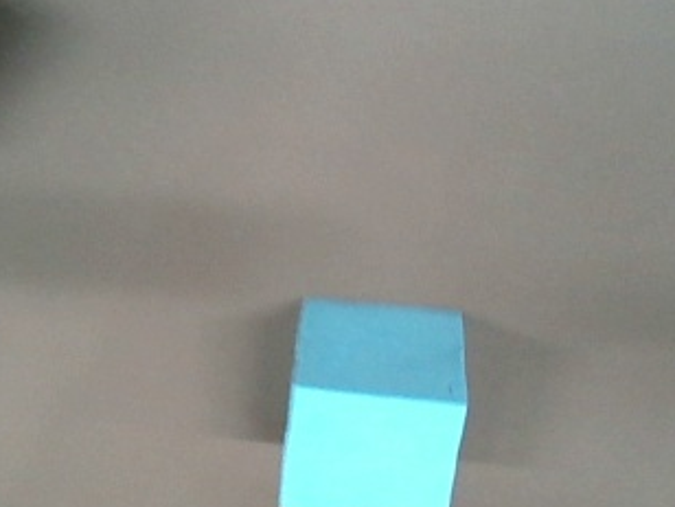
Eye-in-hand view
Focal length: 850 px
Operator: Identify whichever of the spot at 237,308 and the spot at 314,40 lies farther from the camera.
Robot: the spot at 237,308
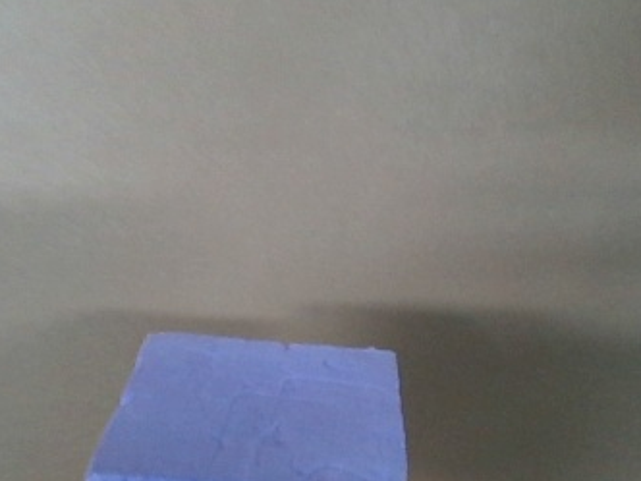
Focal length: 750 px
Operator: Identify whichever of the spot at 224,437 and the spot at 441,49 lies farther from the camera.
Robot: the spot at 441,49
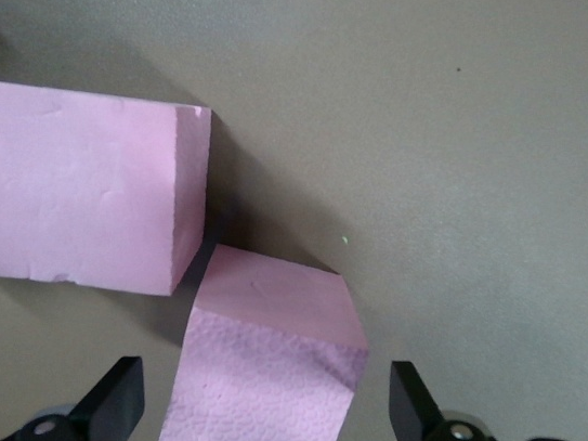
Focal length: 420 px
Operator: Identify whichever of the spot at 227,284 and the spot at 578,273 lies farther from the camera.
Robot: the spot at 578,273
